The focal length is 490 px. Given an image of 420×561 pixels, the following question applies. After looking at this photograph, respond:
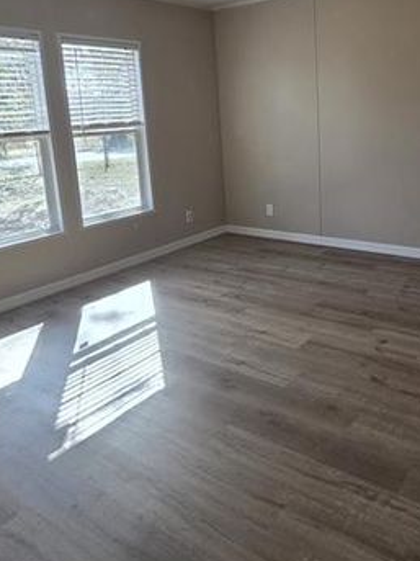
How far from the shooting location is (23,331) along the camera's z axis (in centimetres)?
373

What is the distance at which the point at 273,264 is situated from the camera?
4687 millimetres

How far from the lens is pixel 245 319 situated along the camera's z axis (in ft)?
11.6

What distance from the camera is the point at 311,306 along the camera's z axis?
12.0 feet

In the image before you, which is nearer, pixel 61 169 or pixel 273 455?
pixel 273 455

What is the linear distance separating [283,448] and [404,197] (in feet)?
9.77

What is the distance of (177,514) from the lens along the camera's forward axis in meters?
2.00

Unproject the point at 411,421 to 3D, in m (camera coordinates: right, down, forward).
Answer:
(0.95, 0.63, 2.32)

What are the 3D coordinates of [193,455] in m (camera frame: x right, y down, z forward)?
(-0.05, 0.72, 2.29)

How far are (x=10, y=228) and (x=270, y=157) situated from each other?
8.75 ft

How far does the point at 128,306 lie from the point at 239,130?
2.58 metres

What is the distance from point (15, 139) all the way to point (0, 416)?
2.15 metres

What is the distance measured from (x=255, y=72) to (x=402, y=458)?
4.20 metres

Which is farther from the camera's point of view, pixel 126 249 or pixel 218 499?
pixel 126 249

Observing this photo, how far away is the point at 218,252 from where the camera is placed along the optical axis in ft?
17.1

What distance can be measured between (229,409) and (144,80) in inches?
136

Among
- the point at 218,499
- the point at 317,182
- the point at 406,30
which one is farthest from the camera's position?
the point at 317,182

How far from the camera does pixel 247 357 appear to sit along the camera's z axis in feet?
9.95

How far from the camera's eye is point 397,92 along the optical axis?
4078 mm

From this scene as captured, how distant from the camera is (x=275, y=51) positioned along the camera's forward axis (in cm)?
479

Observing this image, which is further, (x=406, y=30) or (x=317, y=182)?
(x=317, y=182)

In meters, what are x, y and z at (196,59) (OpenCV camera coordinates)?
(-0.13, -2.45, 5.15)

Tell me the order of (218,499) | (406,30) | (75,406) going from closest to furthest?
(218,499)
(75,406)
(406,30)
